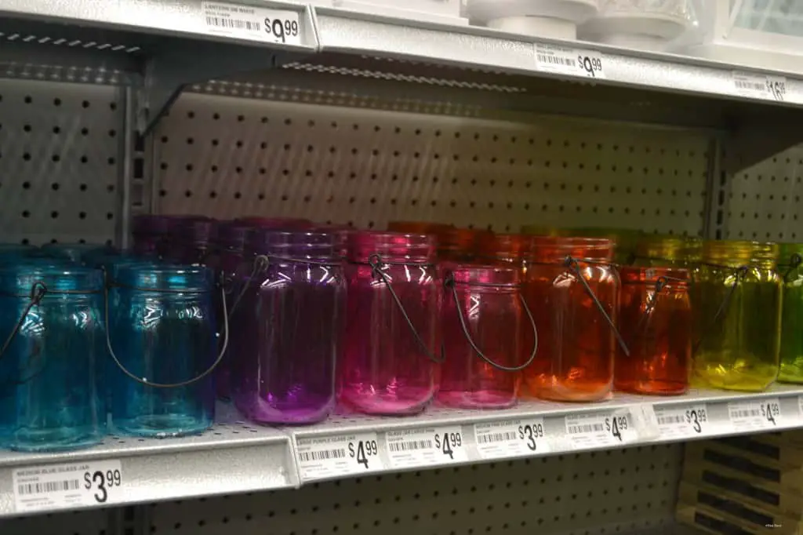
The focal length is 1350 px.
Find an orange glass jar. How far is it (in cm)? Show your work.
Pixel: (572, 316)
Endpoints: (570, 238), (573, 400)
Apparent span = √((573 - 570)² + (400 - 238)²) = 162 px
True span ≈ 16.0 cm
Depth = focal length · true span / apparent span = 1350 · 16.0 / 162 = 133.3 cm
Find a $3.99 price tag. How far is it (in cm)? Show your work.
Pixel: (67, 485)
Endpoints: (13, 492), (125, 479)
Apparent span = √((125 - 13)² + (492 - 479)²) = 113 px
True span ≈ 8.7 cm
Depth = focal length · true span / apparent span = 1350 · 8.7 / 113 = 103.9 cm
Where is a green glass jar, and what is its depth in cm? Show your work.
Pixel: (737, 315)
Endpoints: (734, 390), (739, 242)
Apparent span = √((739 - 734)² + (390 - 242)²) = 148 px
True span ≈ 15.8 cm
Depth = focal length · true span / apparent span = 1350 · 15.8 / 148 = 144.1 cm
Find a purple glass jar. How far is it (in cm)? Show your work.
Pixel: (287, 326)
Endpoints: (280, 423), (295, 231)
Apparent span = √((295 - 280)² + (423 - 231)²) = 193 px
True span ≈ 16.7 cm
Depth = focal length · true span / apparent span = 1350 · 16.7 / 193 = 116.8 cm
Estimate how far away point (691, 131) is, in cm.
181.7
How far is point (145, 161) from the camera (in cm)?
143.6
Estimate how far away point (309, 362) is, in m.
1.181
